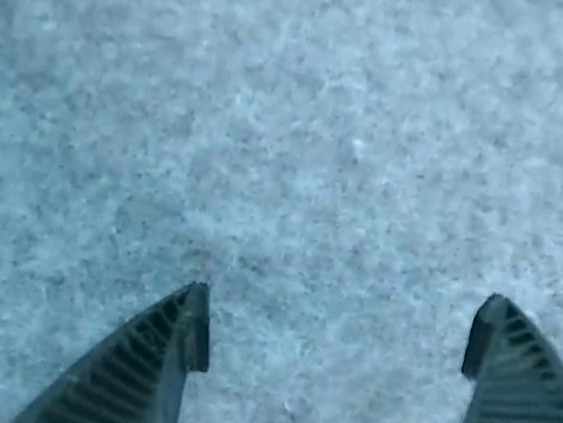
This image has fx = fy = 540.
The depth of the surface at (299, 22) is 0.14 m.
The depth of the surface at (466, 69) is 0.14 m.
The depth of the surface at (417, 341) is 0.14 m.
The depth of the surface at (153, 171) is 0.13 m.
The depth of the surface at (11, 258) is 0.12 m.
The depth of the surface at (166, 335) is 0.11 m.
